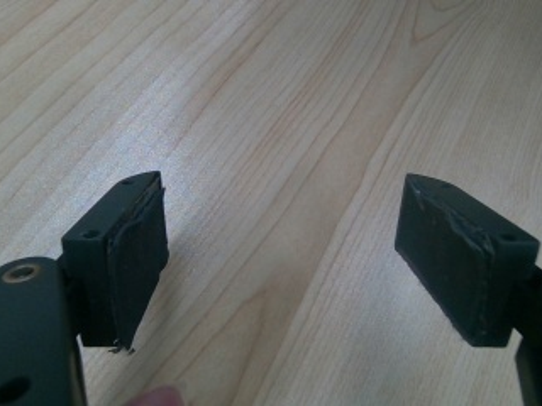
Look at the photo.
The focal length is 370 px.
Input: In this image, which is closer: the spot at (66, 256) or the spot at (226, 58)?
Output: The spot at (66, 256).
Input: Please tell me the depth of the spot at (183, 388) as seen from the camera.
Output: 107 millimeters.
Input: In this picture, how far from the camera is the spot at (503, 142)?
Output: 168 millimeters.
